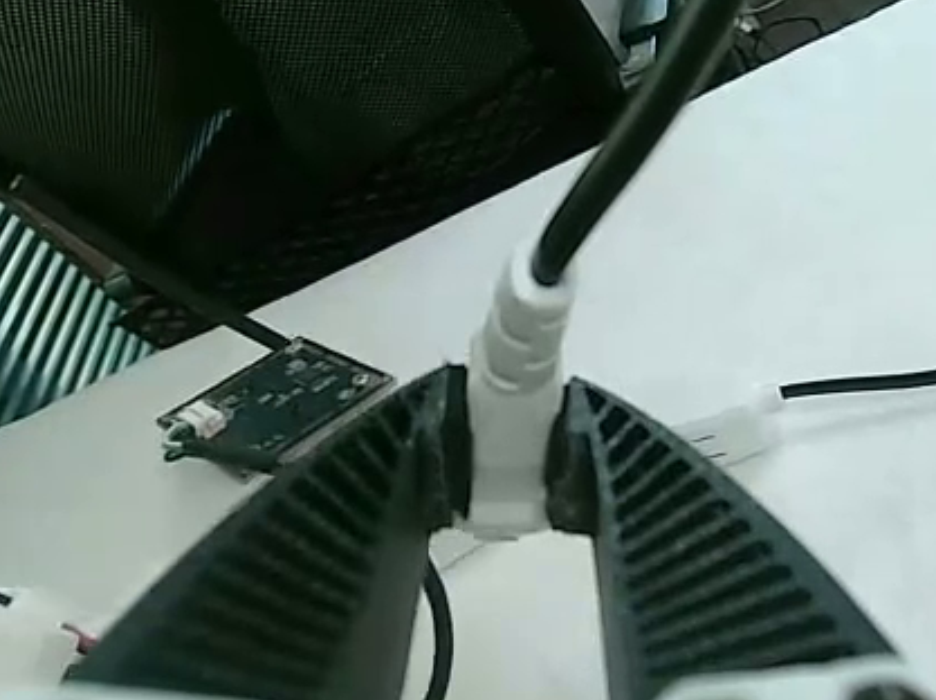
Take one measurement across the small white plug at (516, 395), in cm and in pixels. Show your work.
Real span ~ 1.2 cm
Endpoints: (468, 390), (562, 401)
Apparent span = sqrt((562 - 468)**2 + (401 - 390)**2) = 95 px
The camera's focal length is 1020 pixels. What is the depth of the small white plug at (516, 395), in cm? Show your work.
Depth = focal length * real span / apparent span = 1020 * 1.2 / 95 = 12.9 cm
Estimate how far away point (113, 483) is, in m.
0.469
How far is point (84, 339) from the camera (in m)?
1.237
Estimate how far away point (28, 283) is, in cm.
120.3
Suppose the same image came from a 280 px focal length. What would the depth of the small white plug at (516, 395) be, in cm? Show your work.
Depth = focal length * real span / apparent span = 280 * 1.2 / 95 = 3.5 cm
